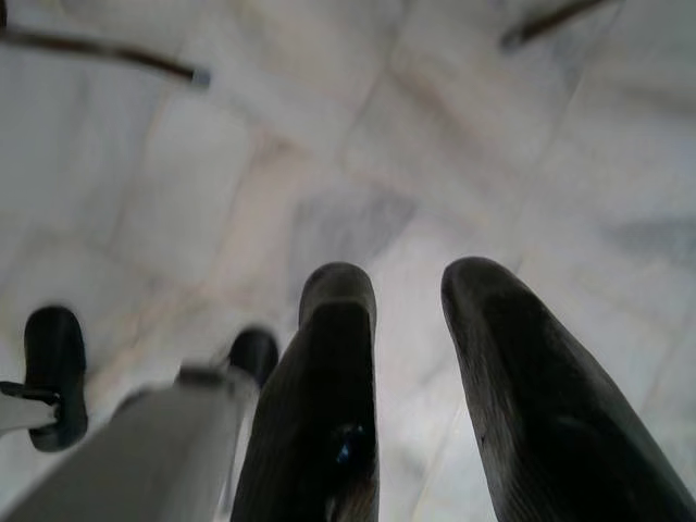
how far past the spot at (476, 419) is the spot at (227, 214), depth-wise
Roughly is fine.
approximately 57cm
Estimate how far the spot at (529, 150) lies from the spot at (578, 291) in the physical scene. Roughly is fine.
approximately 23cm
Checking: how far is the spot at (227, 214) from the spot at (476, 419)? Roughly is fine.
approximately 61cm
Need the farther of the spot at (456, 234) and the spot at (487, 308) from the camera.
the spot at (456, 234)
How far is the spot at (330, 183) located from the spot at (456, 234)? Roughly is fine.
approximately 20cm
